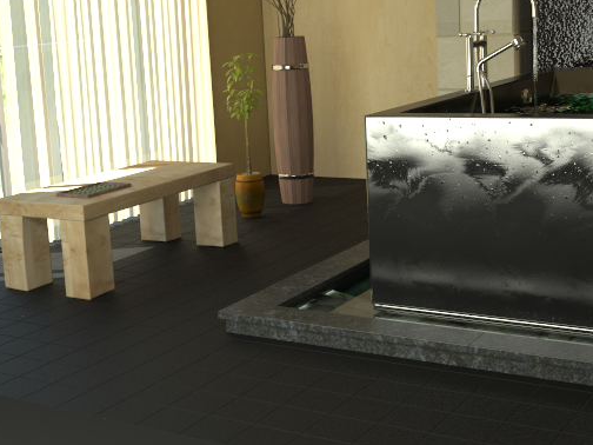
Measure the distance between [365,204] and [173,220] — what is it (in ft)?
4.09

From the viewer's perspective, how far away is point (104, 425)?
301cm

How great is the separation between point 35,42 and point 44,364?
2209 mm

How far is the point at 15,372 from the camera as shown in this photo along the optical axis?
3478 mm

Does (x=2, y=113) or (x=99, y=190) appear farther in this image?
(x=2, y=113)

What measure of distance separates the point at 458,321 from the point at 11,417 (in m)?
1.60

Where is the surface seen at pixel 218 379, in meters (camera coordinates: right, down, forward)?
(-0.25, 0.50, 3.33)

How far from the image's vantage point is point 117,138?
5785mm

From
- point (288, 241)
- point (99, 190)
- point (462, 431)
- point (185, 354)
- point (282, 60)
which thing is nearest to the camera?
point (462, 431)

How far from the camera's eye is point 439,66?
6.14 metres

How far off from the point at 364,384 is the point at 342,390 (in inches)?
3.1

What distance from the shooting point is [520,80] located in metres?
4.94

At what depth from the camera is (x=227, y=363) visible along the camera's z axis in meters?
3.48

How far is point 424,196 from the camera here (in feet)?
12.2

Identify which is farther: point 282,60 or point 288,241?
point 282,60

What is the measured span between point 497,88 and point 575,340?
151cm

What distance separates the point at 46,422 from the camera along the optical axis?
120 inches

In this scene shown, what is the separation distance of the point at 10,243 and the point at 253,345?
142cm

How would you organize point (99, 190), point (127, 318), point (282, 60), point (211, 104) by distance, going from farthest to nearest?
point (211, 104), point (282, 60), point (99, 190), point (127, 318)

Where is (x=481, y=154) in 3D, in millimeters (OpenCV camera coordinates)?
(627, -231, 3579)

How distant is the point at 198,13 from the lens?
6363mm

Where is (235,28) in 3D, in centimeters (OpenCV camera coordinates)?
(-40, -127, 679)

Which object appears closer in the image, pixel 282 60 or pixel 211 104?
pixel 282 60
